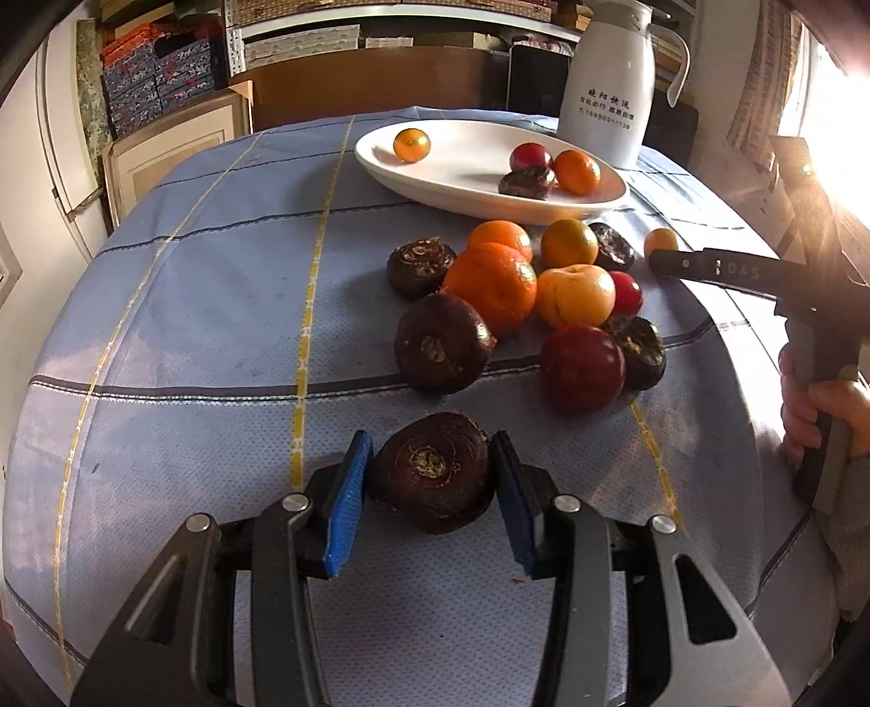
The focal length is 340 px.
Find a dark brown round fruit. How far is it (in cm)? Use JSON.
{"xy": [442, 347], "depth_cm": 12.9}
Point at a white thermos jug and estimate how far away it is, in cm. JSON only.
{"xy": [605, 116], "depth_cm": 33.3}
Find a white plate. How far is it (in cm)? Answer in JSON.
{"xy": [457, 178], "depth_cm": 27.8}
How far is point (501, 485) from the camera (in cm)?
9.8
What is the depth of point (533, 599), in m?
0.092
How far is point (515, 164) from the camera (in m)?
0.257
